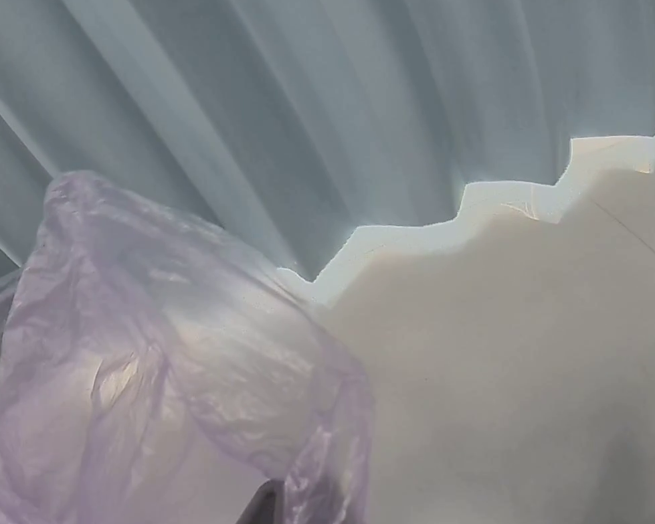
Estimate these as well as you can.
> Is it the surface at 508,406 or the surface at 579,215 that's farther from the camera?
The surface at 579,215 is deeper.
> The surface at 439,98 and the surface at 523,415: which one is nearer to the camera?
the surface at 523,415
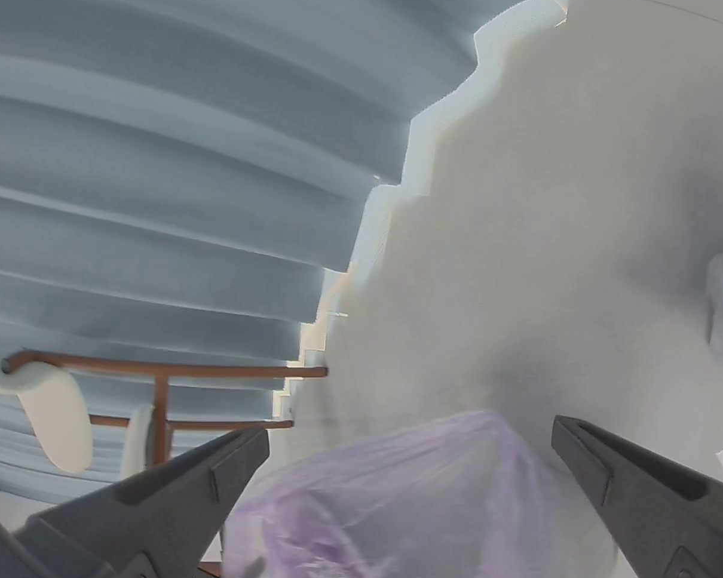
> Is it the surface at 157,135 or the surface at 630,215 that's farther from the camera?
The surface at 157,135 is deeper.
> The surface at 232,235 and the surface at 603,323: which one is nearer to the camera?
the surface at 603,323
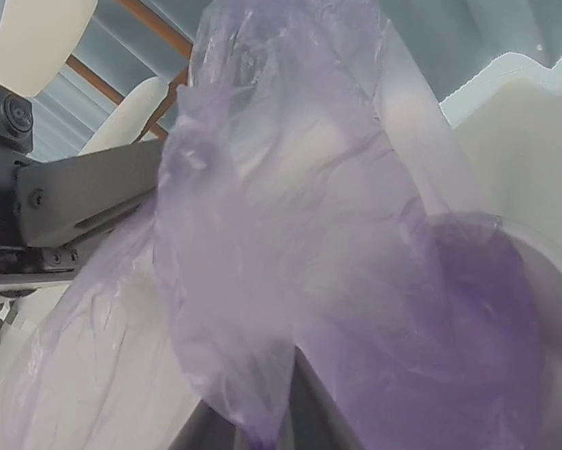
> Is it the surface at 512,72 or the surface at 549,200 that's farther from the camera?
The surface at 512,72 is deeper.
